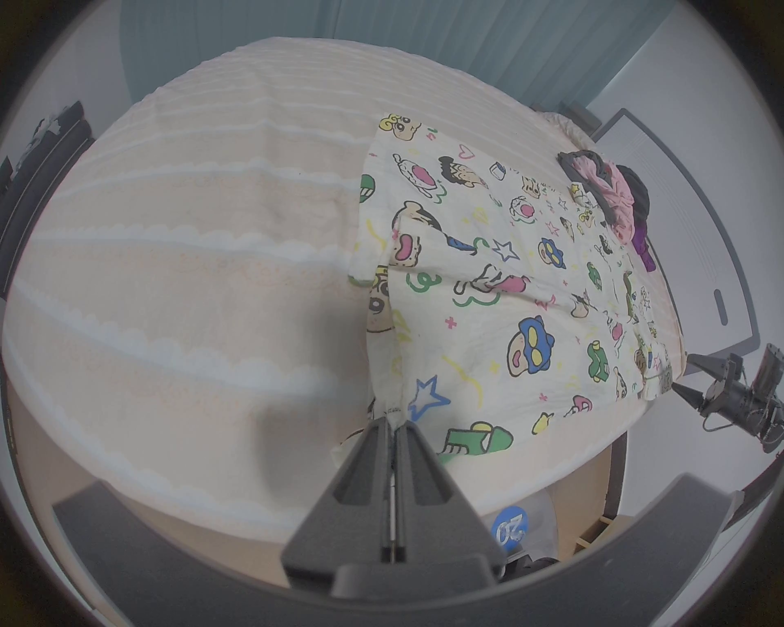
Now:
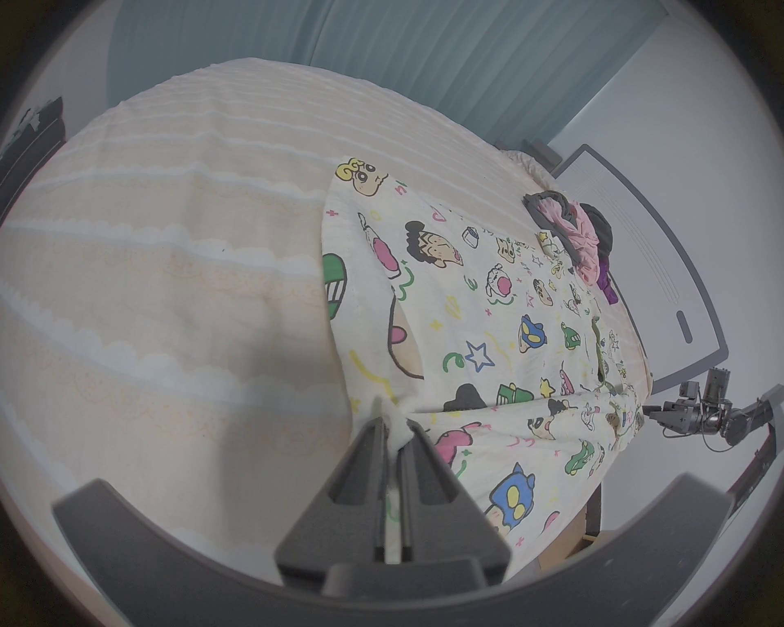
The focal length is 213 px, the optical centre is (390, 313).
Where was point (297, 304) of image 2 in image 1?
[360, 205]
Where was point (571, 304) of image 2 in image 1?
[601, 251]
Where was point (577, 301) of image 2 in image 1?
[608, 251]
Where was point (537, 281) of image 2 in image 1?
[564, 219]
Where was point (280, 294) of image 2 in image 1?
[347, 199]
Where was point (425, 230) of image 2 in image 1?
[455, 162]
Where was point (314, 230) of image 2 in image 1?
[368, 161]
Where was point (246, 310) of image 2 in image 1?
[322, 207]
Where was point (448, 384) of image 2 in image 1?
[477, 261]
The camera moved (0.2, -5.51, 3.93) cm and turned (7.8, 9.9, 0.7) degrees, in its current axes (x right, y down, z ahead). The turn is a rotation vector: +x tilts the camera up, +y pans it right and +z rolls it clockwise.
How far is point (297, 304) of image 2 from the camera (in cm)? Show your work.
Match in image 1: (360, 205)
Lens distortion: too large to triangulate
Depth by eye ≈ 11.2 cm
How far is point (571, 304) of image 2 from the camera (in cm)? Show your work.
Match in image 1: (601, 251)
Lens distortion: too large to triangulate
Depth by eye ≈ 29.3 cm
